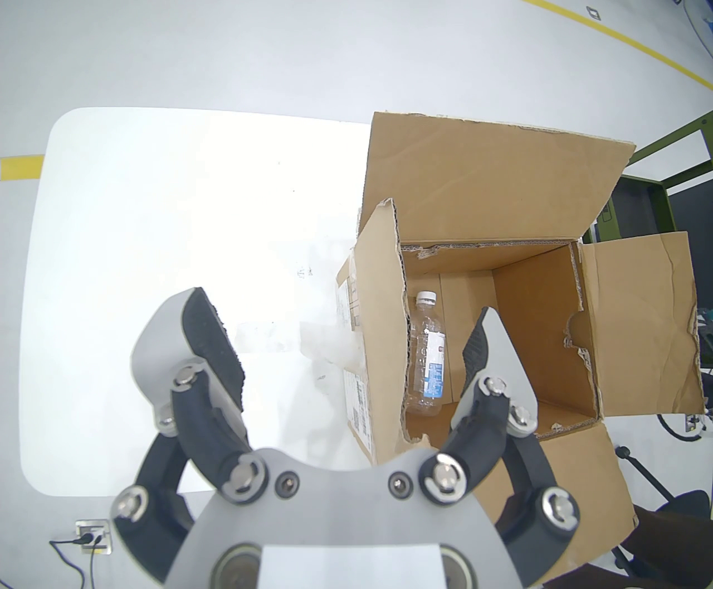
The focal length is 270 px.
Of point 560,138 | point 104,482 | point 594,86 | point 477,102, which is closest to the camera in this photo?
point 560,138

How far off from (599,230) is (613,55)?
2.18 metres

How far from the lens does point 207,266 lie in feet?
1.31

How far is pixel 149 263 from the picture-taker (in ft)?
1.26

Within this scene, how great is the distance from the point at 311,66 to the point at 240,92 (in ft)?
1.13

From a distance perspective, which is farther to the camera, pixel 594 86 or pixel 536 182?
pixel 594 86

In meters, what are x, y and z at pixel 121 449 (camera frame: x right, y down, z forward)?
(-0.316, 0.212, 0.348)

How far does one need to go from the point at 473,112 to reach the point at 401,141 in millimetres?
1477

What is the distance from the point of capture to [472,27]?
139.4 centimetres

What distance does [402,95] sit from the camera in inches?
48.29

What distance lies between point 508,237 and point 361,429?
11.62 inches

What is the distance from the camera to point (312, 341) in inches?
16.41

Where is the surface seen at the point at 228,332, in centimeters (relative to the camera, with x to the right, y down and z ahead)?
(-17.7, 5.2, 39.4)

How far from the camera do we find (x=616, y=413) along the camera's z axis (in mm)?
312

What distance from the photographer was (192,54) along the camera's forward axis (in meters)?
1.04

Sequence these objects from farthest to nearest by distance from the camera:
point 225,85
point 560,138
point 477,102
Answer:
1. point 477,102
2. point 225,85
3. point 560,138

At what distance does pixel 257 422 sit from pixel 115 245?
337mm

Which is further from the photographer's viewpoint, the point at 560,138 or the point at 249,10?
the point at 249,10

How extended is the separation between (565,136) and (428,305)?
0.851ft

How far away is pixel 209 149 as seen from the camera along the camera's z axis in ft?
1.38

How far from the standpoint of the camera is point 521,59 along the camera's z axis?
1.44 metres

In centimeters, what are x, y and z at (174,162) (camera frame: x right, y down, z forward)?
(-27.6, -21.4, 40.8)

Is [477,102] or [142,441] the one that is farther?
[477,102]
